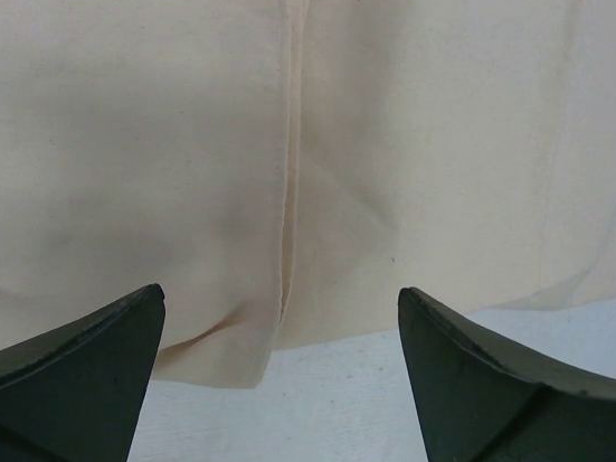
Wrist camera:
[request] Which is nearer in depth, the surface at (602, 96) or the surface at (394, 113)?
(a) the surface at (602, 96) (b) the surface at (394, 113)
[reply] b
[request] Which is nearer in depth, the surface at (595, 277) or the surface at (442, 92)?
(a) the surface at (442, 92) (b) the surface at (595, 277)
[reply] a
[request] How far does the surface at (243, 186) sit from the surface at (394, 113)?
(a) 11.2 inches (b) 2.0 inches (c) 3.6 inches (d) 6.3 inches
[reply] c
